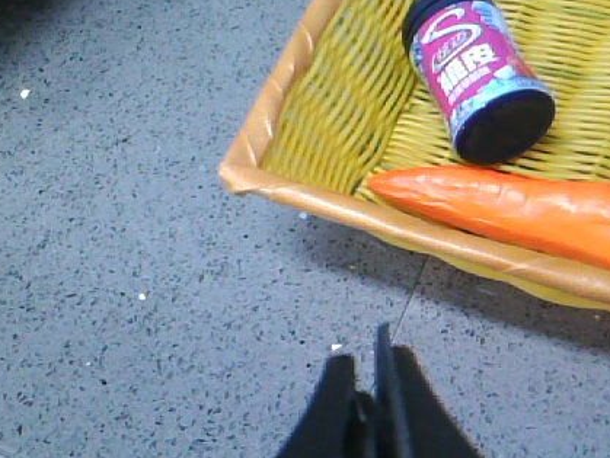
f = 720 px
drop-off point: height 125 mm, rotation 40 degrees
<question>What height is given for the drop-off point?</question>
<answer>125 mm</answer>
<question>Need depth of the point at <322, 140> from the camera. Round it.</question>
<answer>31 centimetres.</answer>
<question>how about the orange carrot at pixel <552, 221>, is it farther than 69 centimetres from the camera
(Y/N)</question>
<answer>N.</answer>
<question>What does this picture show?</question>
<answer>A yellow woven basket holding a carrot-like item and a small labelled container sits on a speckled grey surface, with a dark gripper at the bottom edge.</answer>
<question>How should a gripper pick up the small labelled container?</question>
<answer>Grip it gently around its sides.</answer>
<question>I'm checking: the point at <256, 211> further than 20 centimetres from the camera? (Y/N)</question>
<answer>Y.</answer>
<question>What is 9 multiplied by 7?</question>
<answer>63</answer>
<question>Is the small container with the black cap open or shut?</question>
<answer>It is shut, with its cap on.</answer>
